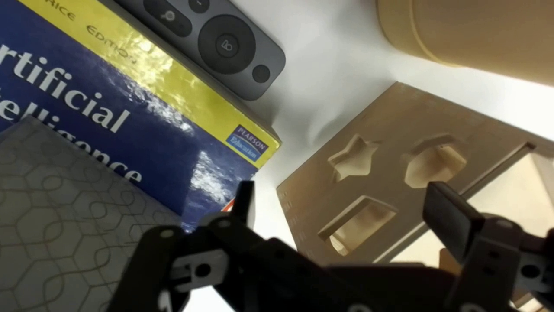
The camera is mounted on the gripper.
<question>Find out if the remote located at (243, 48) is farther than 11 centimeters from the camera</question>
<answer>yes</answer>
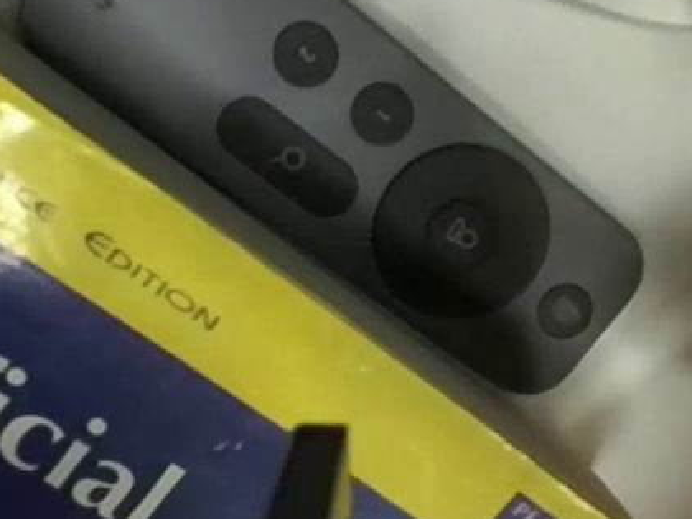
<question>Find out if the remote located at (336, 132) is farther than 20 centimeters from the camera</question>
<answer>yes</answer>
